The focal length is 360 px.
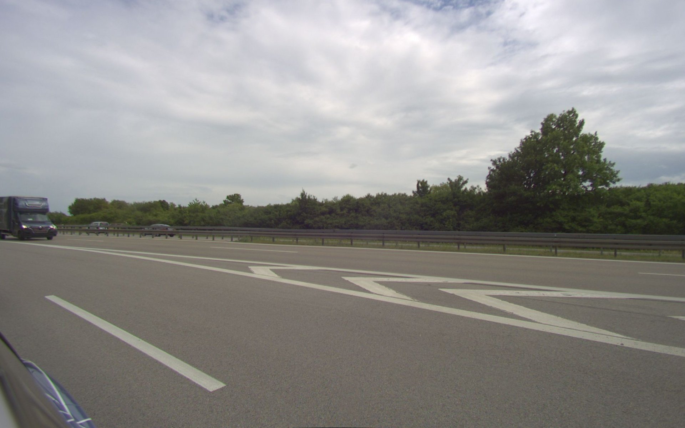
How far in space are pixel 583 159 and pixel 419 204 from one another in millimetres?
15504

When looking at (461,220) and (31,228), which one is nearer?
(31,228)

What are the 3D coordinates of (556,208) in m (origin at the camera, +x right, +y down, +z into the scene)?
(20.36, -0.39, 33.08)

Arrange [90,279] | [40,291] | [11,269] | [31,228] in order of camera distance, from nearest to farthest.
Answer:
[40,291]
[90,279]
[11,269]
[31,228]

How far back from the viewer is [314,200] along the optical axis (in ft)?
152

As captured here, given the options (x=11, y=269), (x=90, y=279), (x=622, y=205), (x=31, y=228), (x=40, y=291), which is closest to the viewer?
(x=40, y=291)

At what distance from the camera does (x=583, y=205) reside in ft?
104

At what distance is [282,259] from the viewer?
514 inches

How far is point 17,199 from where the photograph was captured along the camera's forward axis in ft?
97.6

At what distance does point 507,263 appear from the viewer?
11746 mm

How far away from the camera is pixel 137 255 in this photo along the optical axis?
14959 millimetres

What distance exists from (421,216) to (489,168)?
27.1 ft

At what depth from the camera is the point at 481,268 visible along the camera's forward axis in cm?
1019

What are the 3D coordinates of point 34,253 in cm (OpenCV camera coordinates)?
(-1413, 185, 1660)

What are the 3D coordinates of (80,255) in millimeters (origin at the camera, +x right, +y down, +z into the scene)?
(-11119, 1791, 15439)

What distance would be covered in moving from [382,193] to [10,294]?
40.7 metres

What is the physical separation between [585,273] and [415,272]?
442cm

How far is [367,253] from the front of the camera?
16.0 meters

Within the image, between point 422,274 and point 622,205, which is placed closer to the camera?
point 422,274

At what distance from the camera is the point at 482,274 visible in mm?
9102

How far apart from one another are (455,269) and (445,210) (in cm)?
2833

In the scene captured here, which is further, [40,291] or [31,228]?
[31,228]

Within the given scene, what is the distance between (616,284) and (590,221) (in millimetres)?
27723
